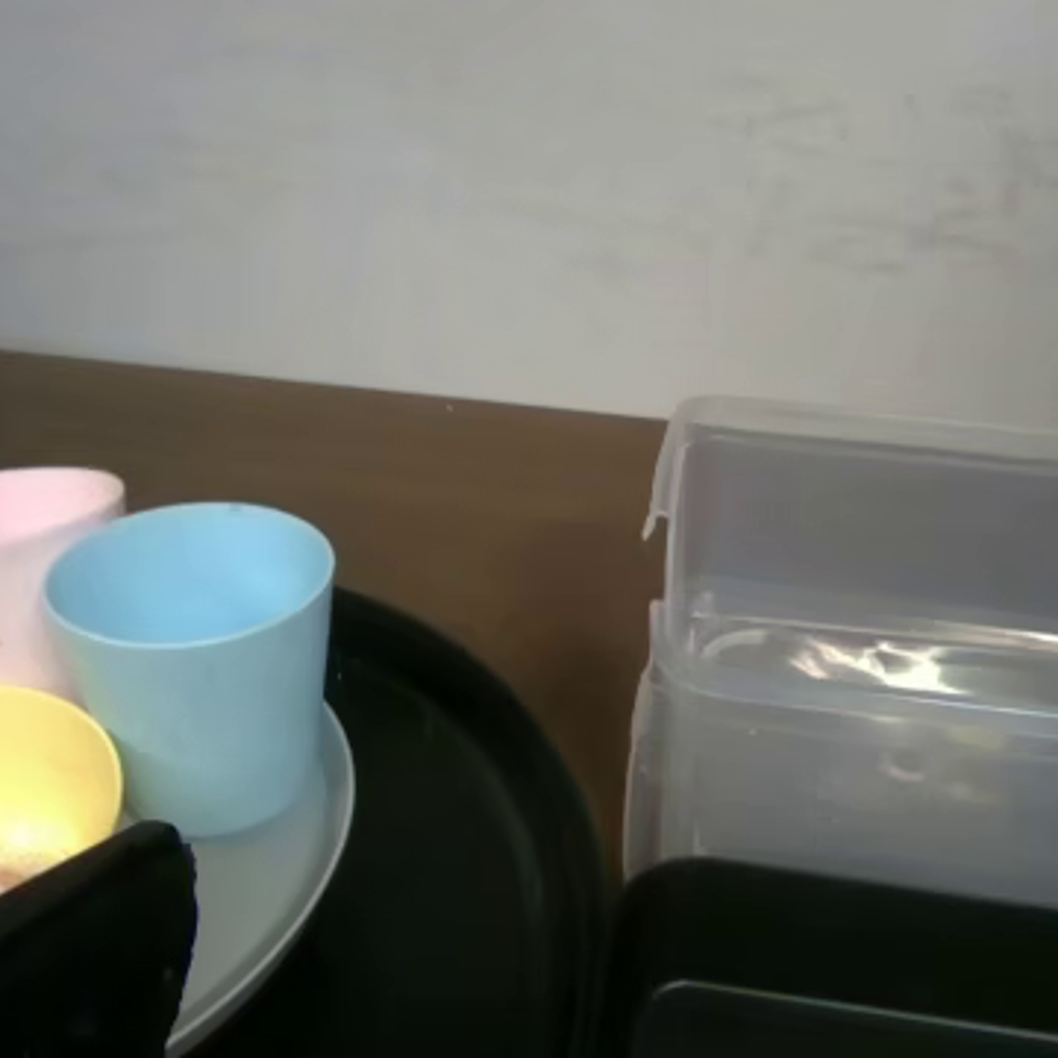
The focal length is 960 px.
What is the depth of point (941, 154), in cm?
53.4
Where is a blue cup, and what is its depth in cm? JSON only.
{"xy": [192, 589], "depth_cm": 29.7}
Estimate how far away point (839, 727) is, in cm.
22.7
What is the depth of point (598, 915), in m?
0.274
